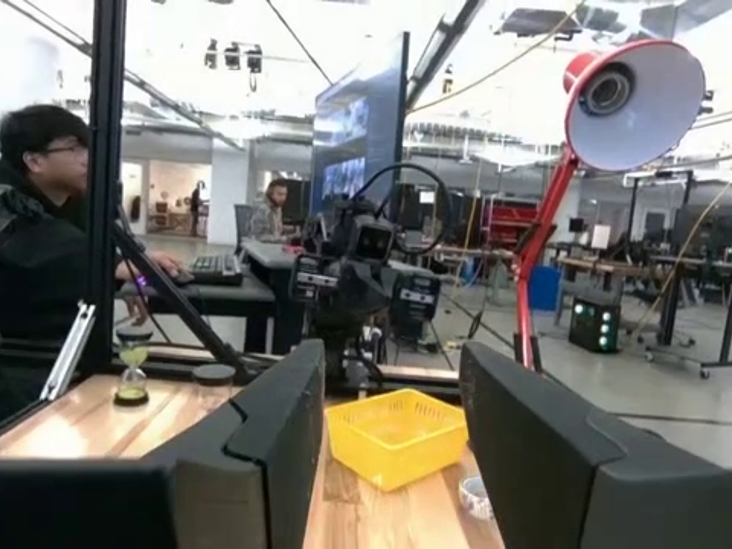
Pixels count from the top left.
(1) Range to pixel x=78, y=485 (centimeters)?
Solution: approx. 3.5 cm
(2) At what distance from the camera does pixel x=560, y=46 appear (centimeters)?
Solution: approx. 404.2 cm
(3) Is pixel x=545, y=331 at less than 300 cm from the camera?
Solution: no
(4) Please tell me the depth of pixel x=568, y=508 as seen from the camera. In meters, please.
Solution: approx. 0.064 m
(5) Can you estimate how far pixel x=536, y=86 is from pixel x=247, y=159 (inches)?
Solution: approx. 113.8 in
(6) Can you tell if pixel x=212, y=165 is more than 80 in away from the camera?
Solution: yes
